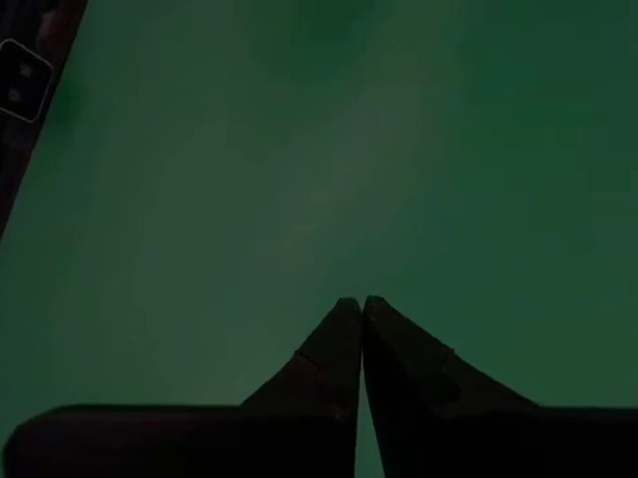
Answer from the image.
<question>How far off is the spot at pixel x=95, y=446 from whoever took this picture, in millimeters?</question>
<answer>Close to 34 millimeters.</answer>
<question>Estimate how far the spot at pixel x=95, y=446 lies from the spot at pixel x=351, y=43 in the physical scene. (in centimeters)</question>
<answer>~30.2 centimeters</answer>
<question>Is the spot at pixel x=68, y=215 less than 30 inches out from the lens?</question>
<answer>yes</answer>
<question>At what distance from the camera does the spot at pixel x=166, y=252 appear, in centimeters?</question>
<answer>Around 29.1 centimeters.</answer>
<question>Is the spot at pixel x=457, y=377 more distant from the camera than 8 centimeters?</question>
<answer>no</answer>
